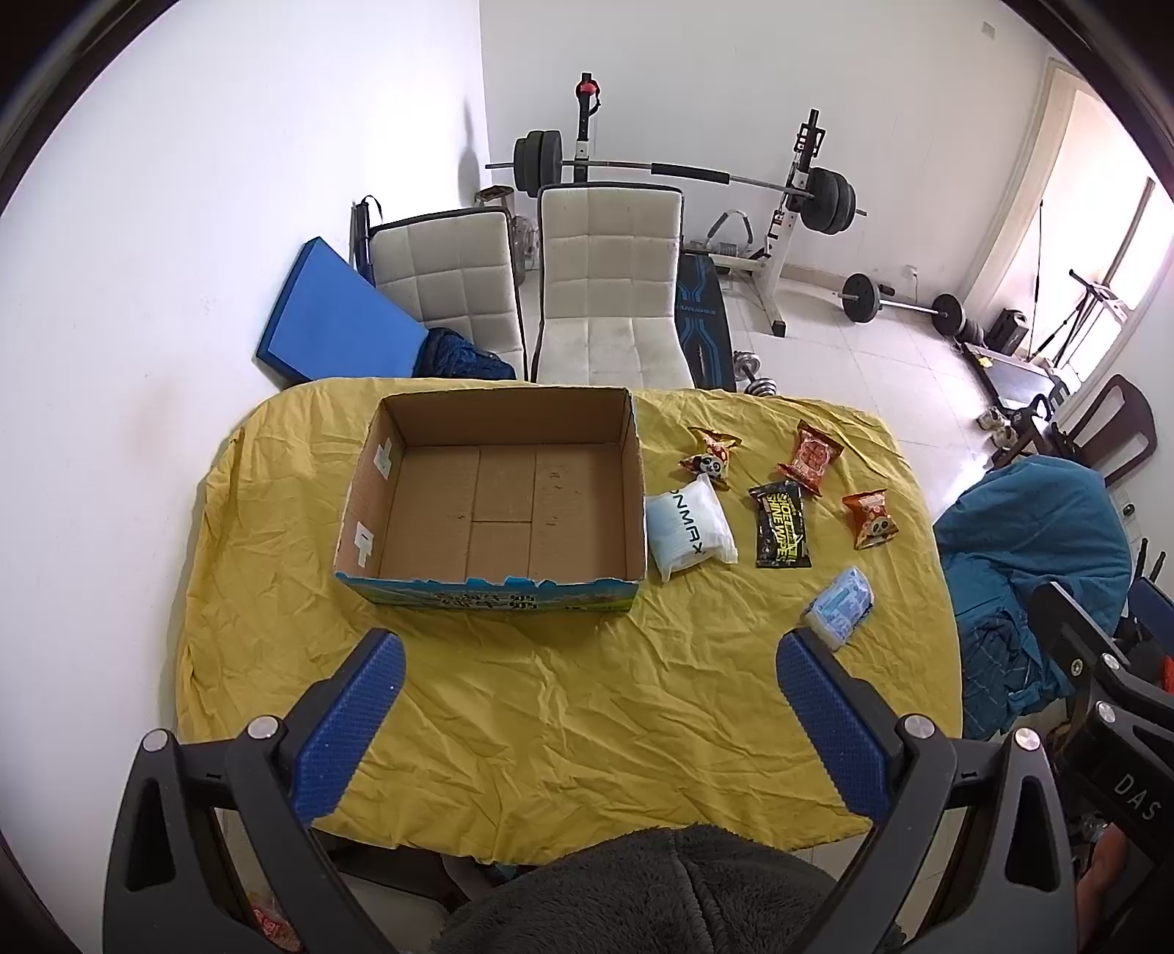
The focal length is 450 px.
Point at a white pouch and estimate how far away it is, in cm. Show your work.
Pixel: (690, 527)
Edge pixels: (673, 491), (698, 563)
Apparent size = √((698 - 673)² + (563 - 491)²) = 76 px
True size ≈ 9.5 cm
Depth = focal length · true size / apparent size = 450 · 9.5 / 76 = 56.2 cm
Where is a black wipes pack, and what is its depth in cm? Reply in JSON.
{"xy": [782, 525], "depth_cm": 58.9}
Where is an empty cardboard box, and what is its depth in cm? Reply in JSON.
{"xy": [500, 500], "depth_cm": 60.2}
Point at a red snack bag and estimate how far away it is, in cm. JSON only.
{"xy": [813, 457], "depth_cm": 63.2}
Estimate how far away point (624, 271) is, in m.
1.186
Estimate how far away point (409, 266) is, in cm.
98.3
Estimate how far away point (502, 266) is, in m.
1.015
